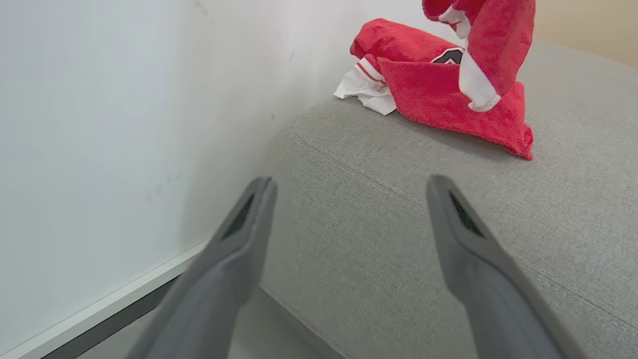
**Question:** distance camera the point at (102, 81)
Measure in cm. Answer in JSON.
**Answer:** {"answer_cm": 38.4}

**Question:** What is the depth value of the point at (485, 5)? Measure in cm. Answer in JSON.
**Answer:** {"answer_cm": 27.9}

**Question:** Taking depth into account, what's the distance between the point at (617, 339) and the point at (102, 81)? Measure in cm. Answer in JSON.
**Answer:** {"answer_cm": 51.0}

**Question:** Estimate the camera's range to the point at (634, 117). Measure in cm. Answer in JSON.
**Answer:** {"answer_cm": 49.7}

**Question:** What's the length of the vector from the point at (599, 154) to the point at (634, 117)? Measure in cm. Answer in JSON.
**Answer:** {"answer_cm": 17.6}

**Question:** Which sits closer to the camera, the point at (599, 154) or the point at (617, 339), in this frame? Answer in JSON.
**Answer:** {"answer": "point at (617, 339)"}

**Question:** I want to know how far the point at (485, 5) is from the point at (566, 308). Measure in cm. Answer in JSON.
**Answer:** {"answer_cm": 24.7}

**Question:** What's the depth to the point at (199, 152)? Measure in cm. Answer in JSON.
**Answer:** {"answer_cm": 52.9}

